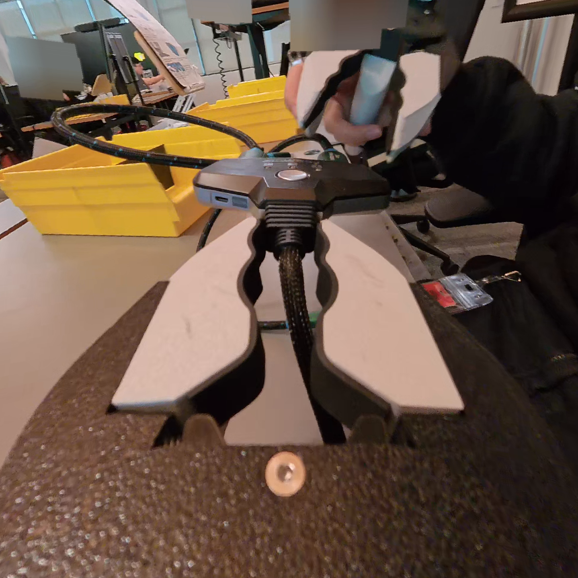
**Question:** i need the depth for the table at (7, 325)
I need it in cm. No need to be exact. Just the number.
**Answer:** 32

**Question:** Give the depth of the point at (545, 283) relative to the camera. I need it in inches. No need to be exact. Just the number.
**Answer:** 11

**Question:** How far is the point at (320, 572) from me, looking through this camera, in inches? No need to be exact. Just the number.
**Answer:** 2

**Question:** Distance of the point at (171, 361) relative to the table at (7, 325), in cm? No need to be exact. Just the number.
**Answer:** 35

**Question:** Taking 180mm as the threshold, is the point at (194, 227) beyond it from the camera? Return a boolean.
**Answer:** True

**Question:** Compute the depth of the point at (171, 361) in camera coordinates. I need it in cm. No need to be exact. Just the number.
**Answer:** 7

